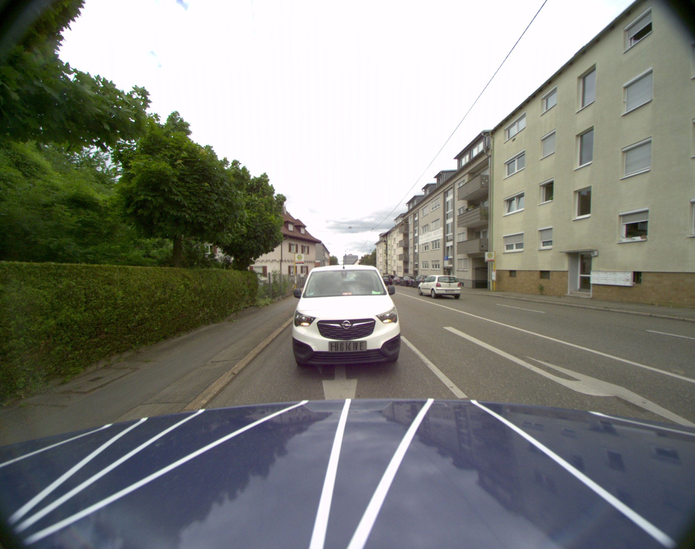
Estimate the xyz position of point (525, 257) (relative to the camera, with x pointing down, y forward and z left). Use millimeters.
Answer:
(-1365, 17215, -12446)

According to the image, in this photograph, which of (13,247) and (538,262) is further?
(538,262)

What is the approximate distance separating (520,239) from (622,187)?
22.4ft

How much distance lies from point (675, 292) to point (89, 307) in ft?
57.6

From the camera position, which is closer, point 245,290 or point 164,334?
point 164,334

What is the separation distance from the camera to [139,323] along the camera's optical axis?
14.5ft

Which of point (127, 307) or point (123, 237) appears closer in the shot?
point (127, 307)

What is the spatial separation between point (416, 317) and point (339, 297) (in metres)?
5.10

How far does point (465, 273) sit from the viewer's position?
25.5 metres

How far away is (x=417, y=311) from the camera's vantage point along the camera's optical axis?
10.5 m

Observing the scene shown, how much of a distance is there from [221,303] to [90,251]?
15.7 feet

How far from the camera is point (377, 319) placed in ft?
12.1

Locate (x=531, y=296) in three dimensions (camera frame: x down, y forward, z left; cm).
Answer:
(126, 1589, -1191)

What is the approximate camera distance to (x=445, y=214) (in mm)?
30284

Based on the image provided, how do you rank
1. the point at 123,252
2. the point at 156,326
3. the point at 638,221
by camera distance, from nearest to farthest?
1. the point at 156,326
2. the point at 123,252
3. the point at 638,221

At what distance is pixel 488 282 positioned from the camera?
24201 mm

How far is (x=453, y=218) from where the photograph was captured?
94.1ft

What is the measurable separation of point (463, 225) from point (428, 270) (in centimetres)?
1314

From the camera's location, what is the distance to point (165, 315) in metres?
5.03

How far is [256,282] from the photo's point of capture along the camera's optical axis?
35.0 feet

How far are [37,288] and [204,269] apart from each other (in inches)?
310

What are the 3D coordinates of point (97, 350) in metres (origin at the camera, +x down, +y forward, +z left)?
(1.12, 3.74, 3.84)

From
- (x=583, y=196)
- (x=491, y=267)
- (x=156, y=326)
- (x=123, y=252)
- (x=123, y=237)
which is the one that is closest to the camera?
(x=156, y=326)
